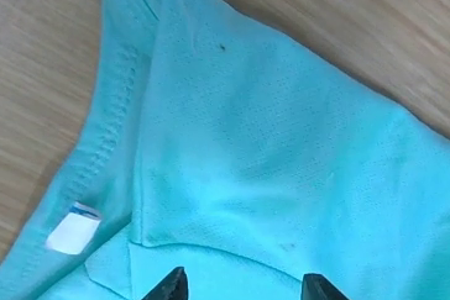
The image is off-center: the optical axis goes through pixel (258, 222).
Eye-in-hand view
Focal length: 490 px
(1) Suppose the camera sits at the origin with axes x right, y down, z forward. Where, in millimetres, is the white label?
Solution: (-72, 4, 189)
